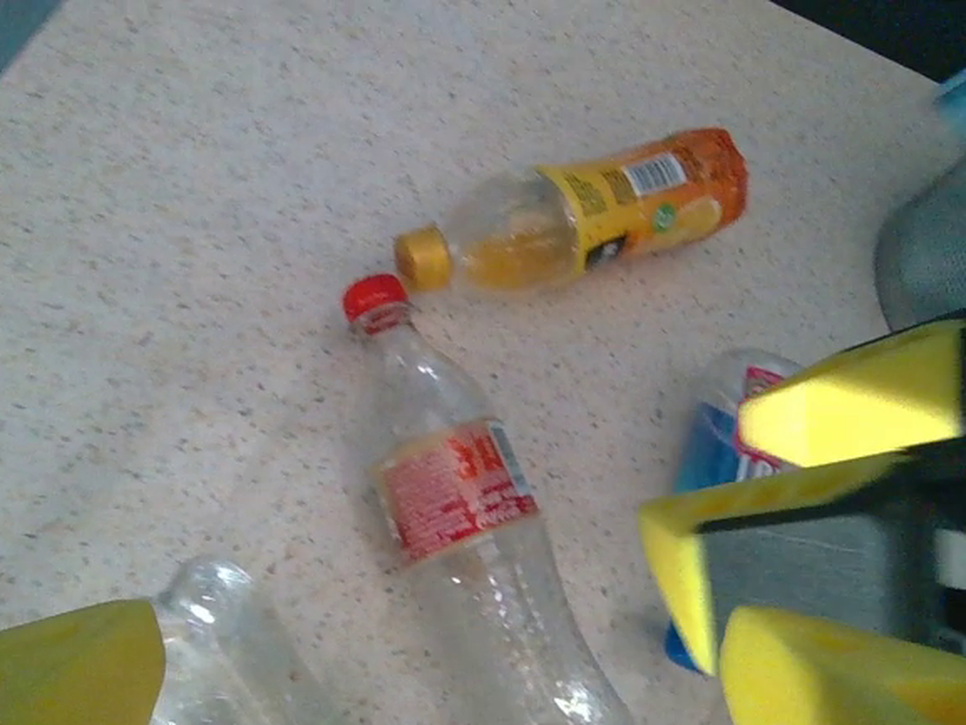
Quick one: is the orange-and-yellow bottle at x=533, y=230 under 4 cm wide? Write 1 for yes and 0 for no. 0
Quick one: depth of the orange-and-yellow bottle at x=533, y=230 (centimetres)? 31.8 cm
